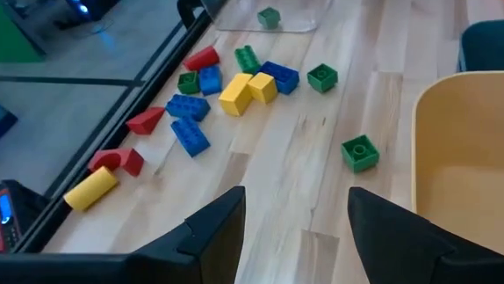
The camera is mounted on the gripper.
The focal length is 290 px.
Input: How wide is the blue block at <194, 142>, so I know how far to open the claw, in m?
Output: 0.031 meters
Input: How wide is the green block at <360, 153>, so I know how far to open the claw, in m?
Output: 0.037 meters
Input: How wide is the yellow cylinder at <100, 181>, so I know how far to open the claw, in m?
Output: 0.031 meters
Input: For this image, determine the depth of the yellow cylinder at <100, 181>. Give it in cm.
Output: 37.6 centimeters
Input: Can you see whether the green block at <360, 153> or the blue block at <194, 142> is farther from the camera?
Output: the blue block
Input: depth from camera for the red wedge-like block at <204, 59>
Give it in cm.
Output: 50.4 centimeters
